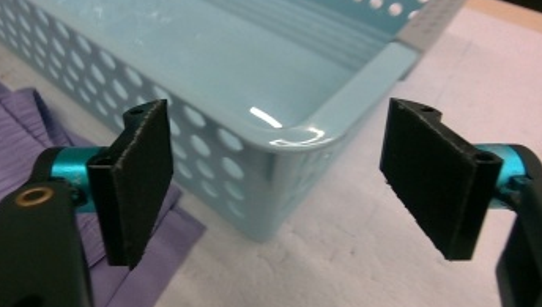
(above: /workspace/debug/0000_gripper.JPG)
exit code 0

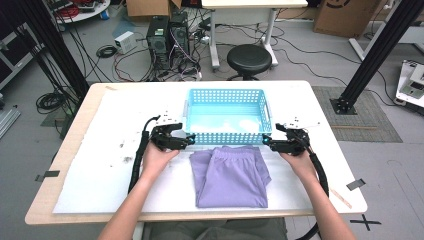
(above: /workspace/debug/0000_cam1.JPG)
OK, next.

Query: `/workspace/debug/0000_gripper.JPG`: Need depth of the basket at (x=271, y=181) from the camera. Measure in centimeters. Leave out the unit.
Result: 10.6
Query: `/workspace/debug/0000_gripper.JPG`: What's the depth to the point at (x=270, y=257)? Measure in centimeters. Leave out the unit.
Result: 15.2
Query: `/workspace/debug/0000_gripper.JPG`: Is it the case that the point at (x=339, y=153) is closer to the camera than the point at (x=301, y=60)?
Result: yes
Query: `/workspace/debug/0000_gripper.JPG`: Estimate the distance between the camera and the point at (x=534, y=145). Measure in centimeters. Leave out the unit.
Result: 20.7
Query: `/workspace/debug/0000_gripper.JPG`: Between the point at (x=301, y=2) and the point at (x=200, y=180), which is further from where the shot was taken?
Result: point at (x=301, y=2)
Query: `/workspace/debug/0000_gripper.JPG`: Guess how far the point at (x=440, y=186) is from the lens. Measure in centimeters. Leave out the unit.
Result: 8.5
